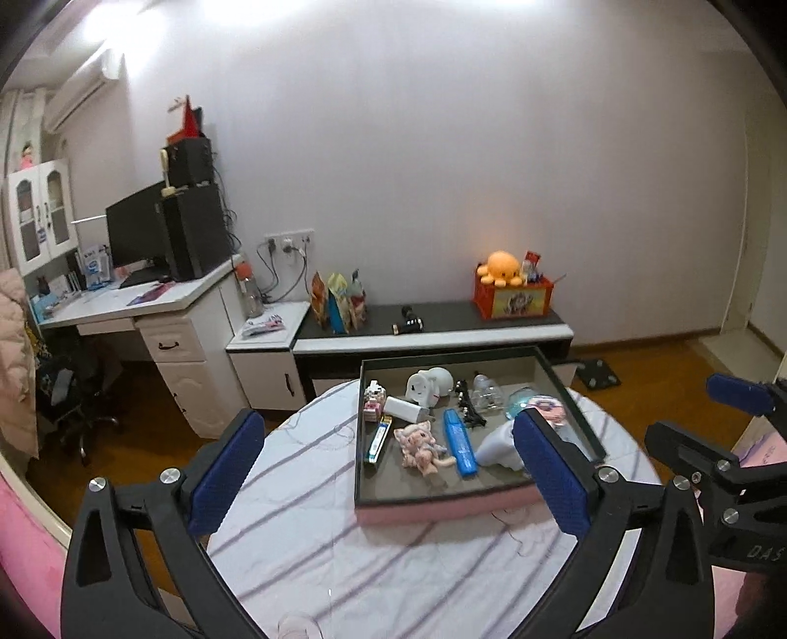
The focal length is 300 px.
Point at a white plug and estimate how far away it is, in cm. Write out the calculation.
Position in the image: (406, 408)
Opposite edges: (384, 403), (427, 418)
Size in the image = √((427 − 384)² + (418 − 403)²) = 46 px
Actual size ≈ 5.8 cm
Depth = focal length × actual size ÷ size in the image = 300 × 5.8 ÷ 46 = 37.8 cm
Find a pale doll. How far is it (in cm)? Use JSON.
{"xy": [421, 445], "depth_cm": 31.3}
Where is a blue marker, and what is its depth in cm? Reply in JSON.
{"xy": [460, 443], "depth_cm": 34.6}
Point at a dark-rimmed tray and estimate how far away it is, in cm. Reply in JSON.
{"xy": [443, 495], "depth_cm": 24.6}
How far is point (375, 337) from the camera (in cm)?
120.0
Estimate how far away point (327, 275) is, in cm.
139.3
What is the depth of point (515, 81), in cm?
94.2
